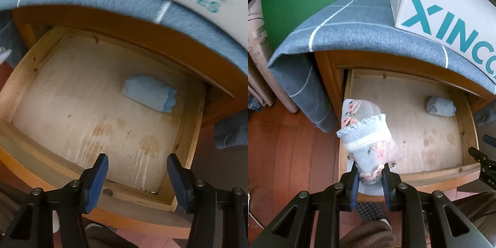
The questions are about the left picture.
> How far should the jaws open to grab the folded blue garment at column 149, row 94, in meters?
To fit around the folded blue garment at column 149, row 94, the fingers should spread 0.051 meters.
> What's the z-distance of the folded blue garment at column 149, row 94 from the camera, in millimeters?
The depth of the folded blue garment at column 149, row 94 is 233 millimeters.
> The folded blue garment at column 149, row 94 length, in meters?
The true length of the folded blue garment at column 149, row 94, not its pixel size, is 0.097 meters.
